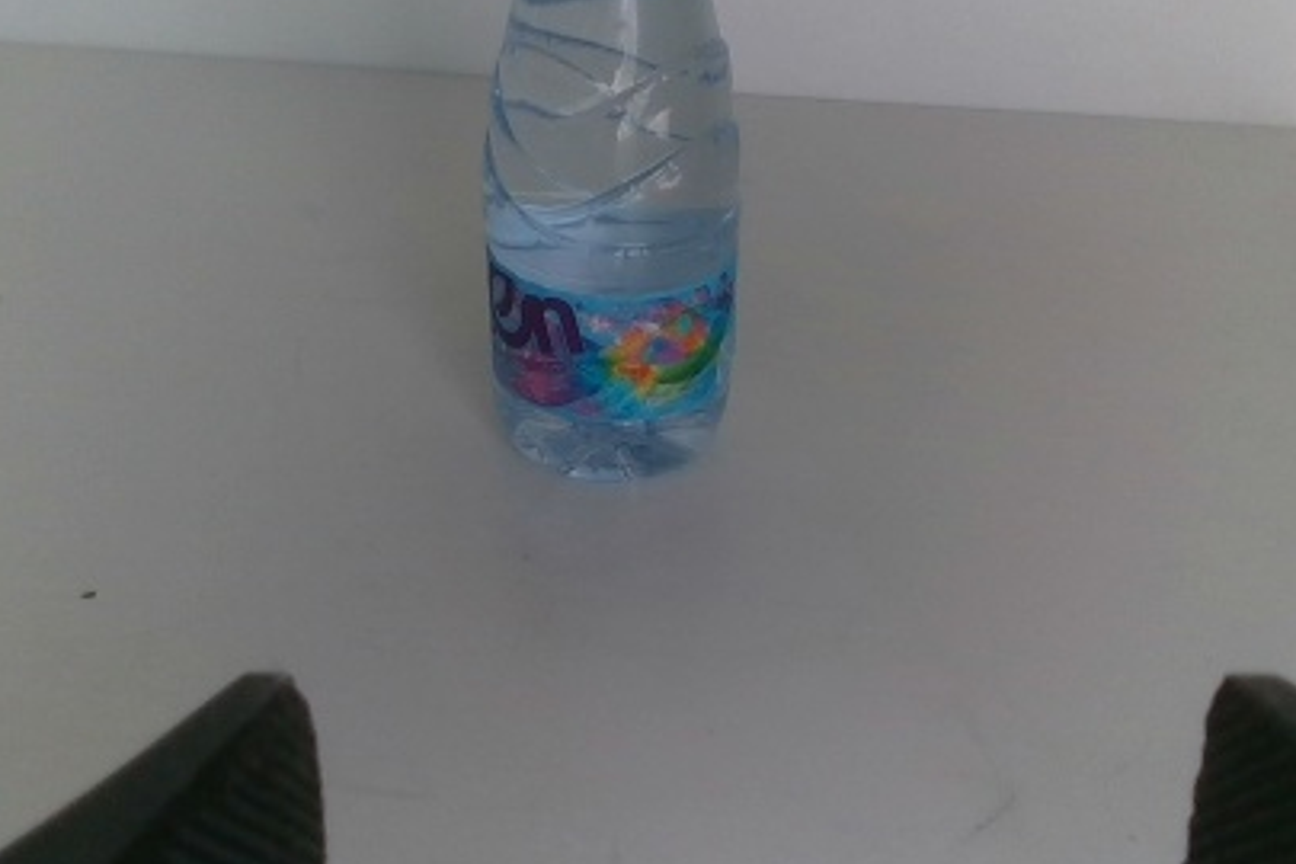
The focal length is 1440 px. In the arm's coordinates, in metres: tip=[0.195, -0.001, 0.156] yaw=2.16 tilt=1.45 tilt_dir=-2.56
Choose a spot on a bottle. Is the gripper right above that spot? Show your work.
Bottle: at (612, 129)
Going straight down, the gripper lands: below the picture
Gap right in the picture ≈ -0.023 m
Gap up in the picture ≈ 0.235 m
Picture right, in the arm's axes = (cos(yaw), sin(yaw)) = (cos(2.16), sin(2.16)) = (-0.556, 0.831)
Picture up, in the arm's axes = (-sin(yaw), cos(yaw)) = (-0.831, -0.556)
Move = gap right · picture right + gap up · picture up = -0.023 · (-0.556, 0.831) + 0.235 · (-0.831, -0.556) = (-0.182, -0.150) m
New position = tip + move = (0.195, -0.001) + (-0.182, -0.150) = (0.013, -0.151) m
Distance to move = √((-0.182)² + (-0.150)²) = 0.236 m
Lined up (within 0.02 m)? 0.236 ≥ 0.02, so no
